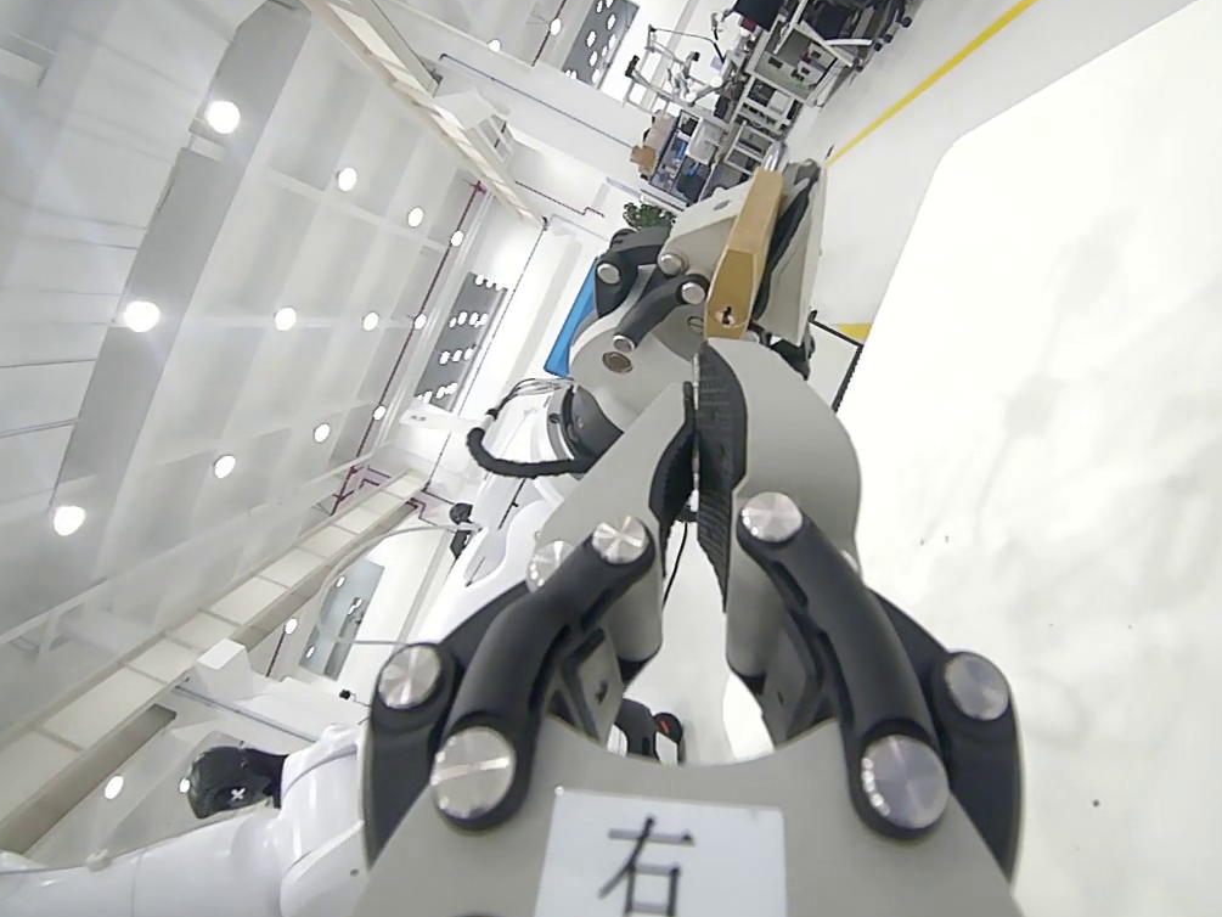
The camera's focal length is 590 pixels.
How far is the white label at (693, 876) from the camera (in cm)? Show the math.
True span ≈ 2.2 cm
Edge pixels: (544, 863), (786, 885)
Span in the image = sqrt((786 - 544)^2 + (885 - 863)^2) = 243 px
Depth = focal length * true span / span in the image = 590 * 2.2 / 243 = 5.3 cm
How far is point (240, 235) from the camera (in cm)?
354.0
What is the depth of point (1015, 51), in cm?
208.1
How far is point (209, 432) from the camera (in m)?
3.908
